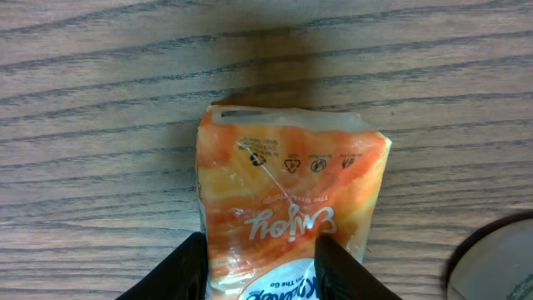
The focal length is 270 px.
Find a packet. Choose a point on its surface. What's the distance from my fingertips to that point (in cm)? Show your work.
Where the fingertips would meet: at (263, 248), depth ≈ 9.5 cm
Packet: at (291, 162), depth ≈ 7.6 cm
Forward = object depth - fingertip depth = 7.6 - 9.5 = -1.9 cm
Right of the fingertips ≈ 0.8 cm
Down from the fingertips ≈ -3.1 cm
Straight-line distance = √(forward² + right² + down²) = √((-1.9)² + 0.8² + (-3.1)²) = 3.7 cm
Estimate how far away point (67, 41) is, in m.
0.083
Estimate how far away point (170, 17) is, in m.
0.081
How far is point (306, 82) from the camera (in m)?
0.089
